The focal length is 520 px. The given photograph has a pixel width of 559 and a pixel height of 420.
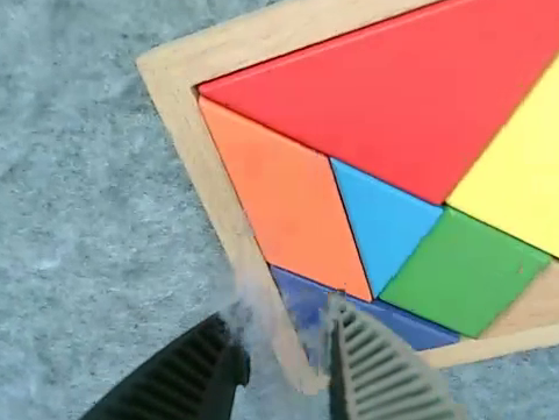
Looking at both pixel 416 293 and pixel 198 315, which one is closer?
pixel 416 293

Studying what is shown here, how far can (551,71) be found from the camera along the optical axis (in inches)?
4.67

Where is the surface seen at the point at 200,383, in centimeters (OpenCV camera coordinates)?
(-1.6, 3.4, 10.2)

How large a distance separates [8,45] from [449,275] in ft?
0.424

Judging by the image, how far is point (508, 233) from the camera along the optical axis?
140mm

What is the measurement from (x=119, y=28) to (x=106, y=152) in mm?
33

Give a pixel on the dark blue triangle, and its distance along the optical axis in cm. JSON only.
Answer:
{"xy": [306, 292], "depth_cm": 15.3}

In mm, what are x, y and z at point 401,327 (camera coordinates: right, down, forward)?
(37, 36, 158)

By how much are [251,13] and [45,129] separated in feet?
0.209

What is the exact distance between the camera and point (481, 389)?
7.20 inches

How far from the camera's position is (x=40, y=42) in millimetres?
130

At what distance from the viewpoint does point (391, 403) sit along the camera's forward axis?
0.297 ft

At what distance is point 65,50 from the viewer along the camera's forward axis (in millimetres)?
131

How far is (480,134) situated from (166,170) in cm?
8.2

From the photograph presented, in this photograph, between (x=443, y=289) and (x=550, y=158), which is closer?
(x=550, y=158)

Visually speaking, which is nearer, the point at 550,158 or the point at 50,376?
the point at 550,158

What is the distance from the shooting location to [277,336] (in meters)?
0.164

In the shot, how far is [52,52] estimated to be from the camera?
0.132 metres
